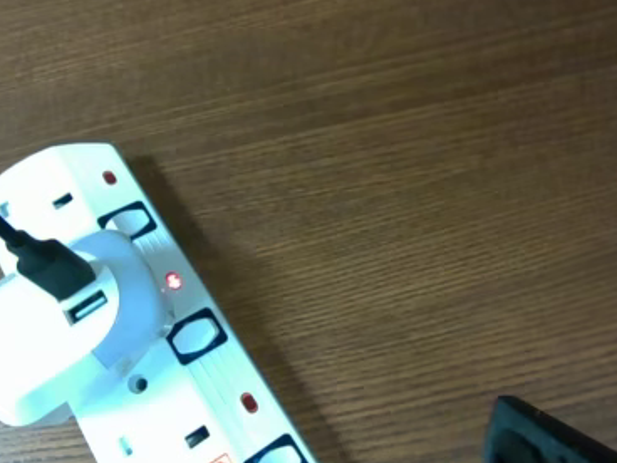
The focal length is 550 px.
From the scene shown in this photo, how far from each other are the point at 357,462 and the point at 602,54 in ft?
0.695

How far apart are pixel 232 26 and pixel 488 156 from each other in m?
0.138

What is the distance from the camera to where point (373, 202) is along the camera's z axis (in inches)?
9.58

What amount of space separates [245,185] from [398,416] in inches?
4.49

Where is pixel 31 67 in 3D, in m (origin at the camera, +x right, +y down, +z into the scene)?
(-0.144, -0.085, 0.263)

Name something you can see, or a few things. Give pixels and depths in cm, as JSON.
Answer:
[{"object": "strip", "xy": [222, 408], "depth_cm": 19.0}, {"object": "white adapter", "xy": [42, 346], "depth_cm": 16.4}]

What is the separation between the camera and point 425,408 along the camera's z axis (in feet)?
0.712

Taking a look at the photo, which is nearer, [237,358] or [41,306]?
[41,306]

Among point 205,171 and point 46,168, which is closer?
point 46,168

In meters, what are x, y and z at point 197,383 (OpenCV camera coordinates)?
(-0.040, 0.054, 0.192)

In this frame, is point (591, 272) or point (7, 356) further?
point (591, 272)

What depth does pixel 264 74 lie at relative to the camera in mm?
263

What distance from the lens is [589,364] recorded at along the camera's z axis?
22.5cm

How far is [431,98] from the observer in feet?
0.856

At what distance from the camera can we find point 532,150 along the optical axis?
0.253 meters

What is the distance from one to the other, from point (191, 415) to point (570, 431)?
0.445 ft

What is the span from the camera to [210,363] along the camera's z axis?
0.195m

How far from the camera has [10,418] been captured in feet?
0.528
